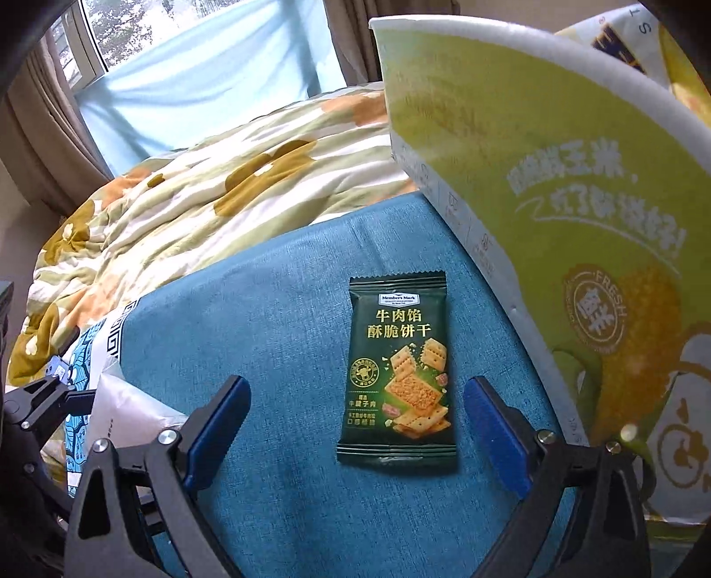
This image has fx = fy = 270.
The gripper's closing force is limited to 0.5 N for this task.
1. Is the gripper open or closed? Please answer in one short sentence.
The gripper is open.
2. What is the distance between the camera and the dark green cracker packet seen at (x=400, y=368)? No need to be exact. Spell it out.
twelve centimetres
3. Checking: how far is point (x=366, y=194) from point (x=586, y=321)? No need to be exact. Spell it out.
forty-two centimetres
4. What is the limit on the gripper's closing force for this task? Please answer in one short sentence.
The closing force is limited to 0.5 N.
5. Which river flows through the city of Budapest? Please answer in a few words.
The Danube River
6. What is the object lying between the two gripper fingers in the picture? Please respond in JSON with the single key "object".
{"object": "dark green snack packet"}
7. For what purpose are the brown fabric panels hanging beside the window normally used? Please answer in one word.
Shading
